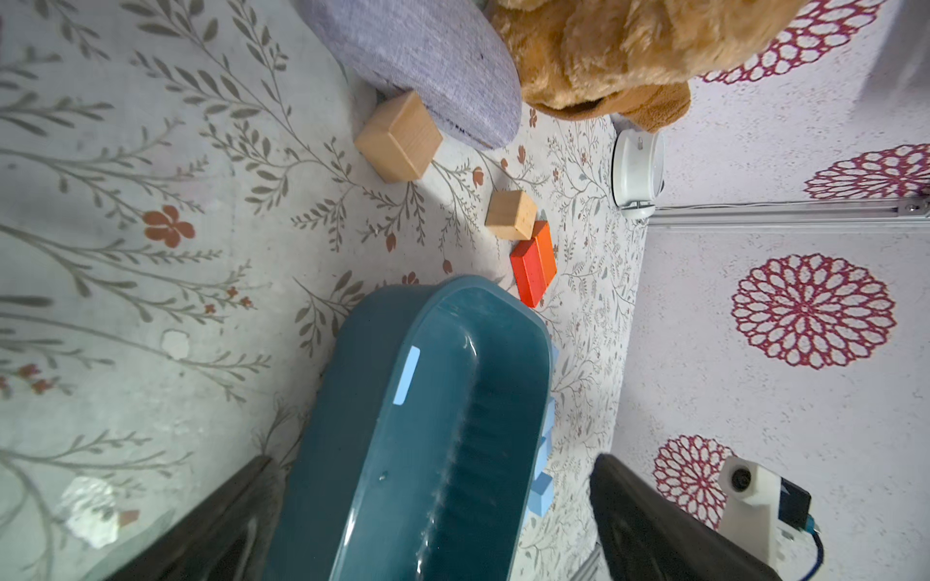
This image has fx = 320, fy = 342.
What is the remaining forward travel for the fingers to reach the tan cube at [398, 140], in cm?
11.4 cm
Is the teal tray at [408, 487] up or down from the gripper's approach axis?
down
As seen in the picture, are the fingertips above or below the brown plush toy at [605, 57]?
below
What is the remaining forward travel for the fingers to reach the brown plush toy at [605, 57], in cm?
14.8 cm
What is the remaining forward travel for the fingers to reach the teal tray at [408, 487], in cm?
7.6 cm
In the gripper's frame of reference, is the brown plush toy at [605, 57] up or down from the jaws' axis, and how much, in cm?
up: 11.3 cm
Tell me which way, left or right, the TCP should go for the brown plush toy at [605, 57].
right
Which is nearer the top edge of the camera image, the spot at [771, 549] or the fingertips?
the fingertips
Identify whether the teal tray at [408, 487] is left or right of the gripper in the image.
left
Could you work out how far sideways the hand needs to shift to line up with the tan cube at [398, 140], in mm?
left: 22 mm
